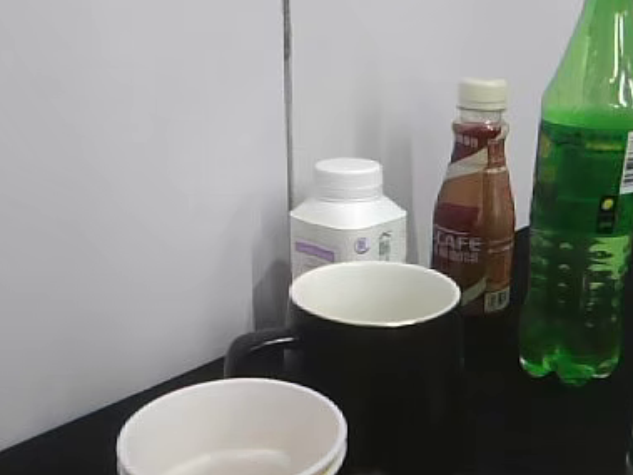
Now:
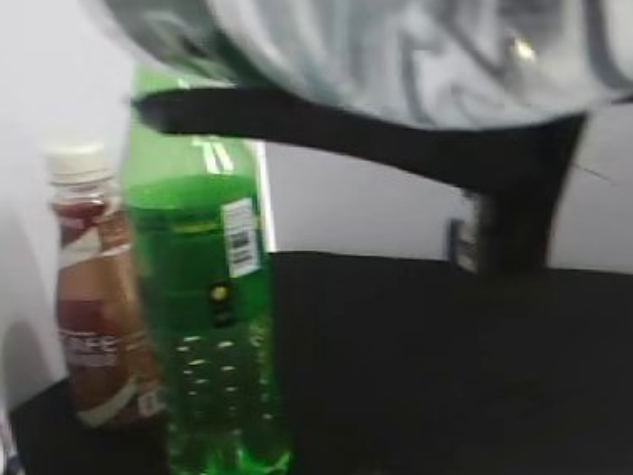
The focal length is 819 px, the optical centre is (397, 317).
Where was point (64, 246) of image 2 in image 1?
[455, 160]
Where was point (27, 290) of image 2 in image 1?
[402, 197]
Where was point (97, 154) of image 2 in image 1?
[500, 89]
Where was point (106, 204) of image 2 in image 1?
[496, 131]
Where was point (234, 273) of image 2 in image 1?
[622, 190]
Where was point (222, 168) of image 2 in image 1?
[630, 101]
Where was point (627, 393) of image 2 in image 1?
out of view
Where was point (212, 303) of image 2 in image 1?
[601, 211]
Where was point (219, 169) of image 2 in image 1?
[627, 102]
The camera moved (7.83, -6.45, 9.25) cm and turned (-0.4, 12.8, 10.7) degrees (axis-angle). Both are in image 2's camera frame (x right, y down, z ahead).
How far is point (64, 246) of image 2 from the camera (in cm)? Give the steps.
In image 1: (455, 160)
Lens distortion: small
With the camera's turn undone = (455, 160) rotated by (0.4, -12.8, -10.7) degrees = (241, 161)
Disparity in x = 241 − 64 = 177 px
Pixels from centre = 241 − 397 = -156 px
Depth = (focal length × move right − pixels from centre × move ahead) / disparity = (819 × 7.83 − (-156) × 9.25) / 177 = (6412.77 − (-1443)) / 177 = 7855.77 / 177 = 44.4 cm
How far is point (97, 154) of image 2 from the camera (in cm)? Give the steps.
In image 1: (500, 89)
Lens distortion: small
With the camera's turn undone = (500, 89) rotated by (0.4, -12.8, -10.7) degrees = (272, 84)
Disparity in x = 272 − 97 = 175 px
Pixels from centre = 272 − 397 = -125 px
Depth = (focal length × move right − pixels from centre × move ahead) / disparity = (819 × 7.83 − (-125) × 9.25) / 175 = (6412.77 − (-1156.25)) / 175 = 7569.02 / 175 = 43.3 cm
